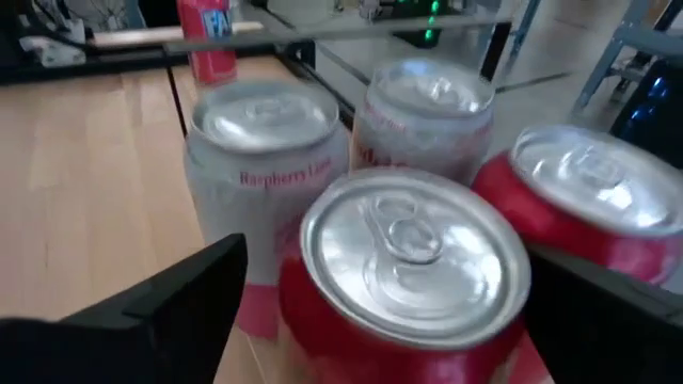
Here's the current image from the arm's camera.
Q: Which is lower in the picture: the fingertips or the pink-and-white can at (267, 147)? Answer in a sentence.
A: The fingertips are lower in the picture.
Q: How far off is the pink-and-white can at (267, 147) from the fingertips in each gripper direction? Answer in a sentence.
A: Getting the fingertips onto the pink-and-white can at (267, 147) requires moving 3.4cm to the left, 2.9cm up and 1.6cm forward.
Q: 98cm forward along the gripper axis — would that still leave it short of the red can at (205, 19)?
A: No.
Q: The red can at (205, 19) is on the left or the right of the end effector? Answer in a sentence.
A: Compared with the jaws, the red can at (205, 19) is off to the left.
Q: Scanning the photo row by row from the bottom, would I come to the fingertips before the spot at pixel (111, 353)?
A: No.
